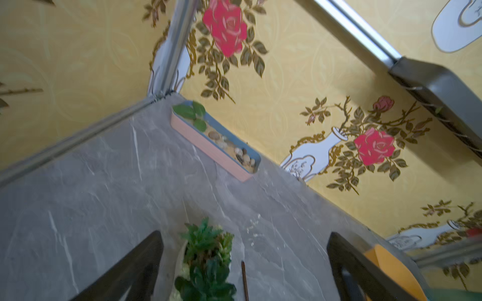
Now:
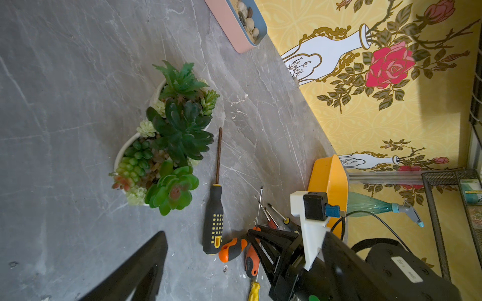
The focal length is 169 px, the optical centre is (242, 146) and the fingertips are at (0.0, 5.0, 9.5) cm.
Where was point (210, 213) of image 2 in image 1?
out of view
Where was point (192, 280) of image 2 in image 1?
out of view
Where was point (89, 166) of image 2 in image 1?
out of view
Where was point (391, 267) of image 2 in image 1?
out of view
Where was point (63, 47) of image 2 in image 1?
[114, 241]
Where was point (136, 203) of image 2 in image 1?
out of view
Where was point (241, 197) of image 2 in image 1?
out of view
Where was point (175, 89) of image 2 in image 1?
[196, 248]
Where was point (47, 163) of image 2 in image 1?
out of view
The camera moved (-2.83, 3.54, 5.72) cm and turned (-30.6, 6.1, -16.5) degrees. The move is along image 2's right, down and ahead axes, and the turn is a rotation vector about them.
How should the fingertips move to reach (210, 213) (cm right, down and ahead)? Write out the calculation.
In image 1: out of view, so can't triangulate
Depth ≈ 25.9 cm
Right of the camera ≈ -4.9 cm
Down from the camera ≈ 9.7 cm
Offset = (right, down, depth) - fingertips = (-4.9, 9.7, 25.9) - (0.0, 5.0, 9.5) = (-4.9, 4.7, 16.4) cm
Would closing now pinch that exact spot? no
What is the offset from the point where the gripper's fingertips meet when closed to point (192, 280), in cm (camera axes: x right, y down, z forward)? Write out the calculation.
In image 1: out of view, so can't triangulate
Depth ≈ 24.4 cm
Right of the camera ≈ -7.2 cm
Down from the camera ≈ 18.3 cm
Offset = (right, down, depth) - fingertips = (-7.2, 18.3, 24.4) - (0.0, 5.0, 9.5) = (-7.2, 13.3, 14.9) cm
Would closing now pinch that exact spot? no
